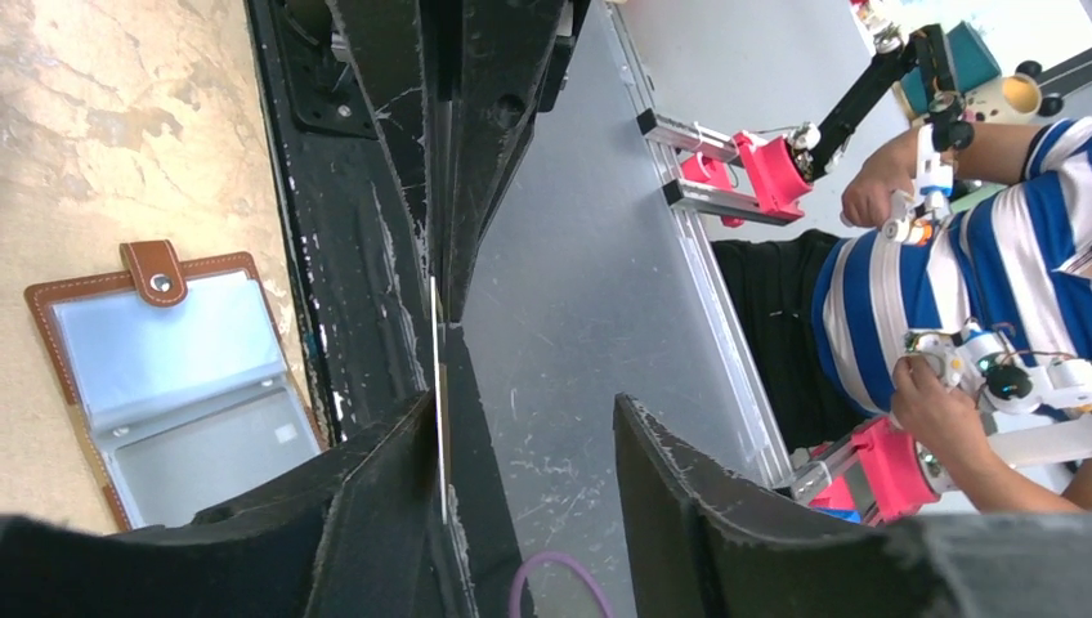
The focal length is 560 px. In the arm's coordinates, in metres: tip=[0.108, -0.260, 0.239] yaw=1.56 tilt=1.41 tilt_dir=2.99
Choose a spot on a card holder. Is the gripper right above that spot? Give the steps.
Card holder: pixel (195, 425)
Where the gripper would land: (265, 515)
Error right in the image ≈ -0.046 m
Error up in the image ≈ 0.039 m
Image right, in the arm's axes = (cos(yaw), sin(yaw)) = (cos(1.56), sin(1.56)) = (0.011, 1.000)
Image up, in the arm's axes = (-sin(yaw), cos(yaw)) = (-1.000, 0.011)
Move = error right × image right + error up × image up = -0.046 × (0.011, 1.000) + 0.039 × (-1.000, 0.011) = (-0.040, -0.046) m
Target = tip + move = (0.108, -0.260) + (-0.040, -0.046) = (0.068, -0.306) m
Length of the move = √((-0.040)² + (-0.046)²) = 0.061 m
Lined up (within 0.02 m)? 0.061 ≥ 0.02, so no
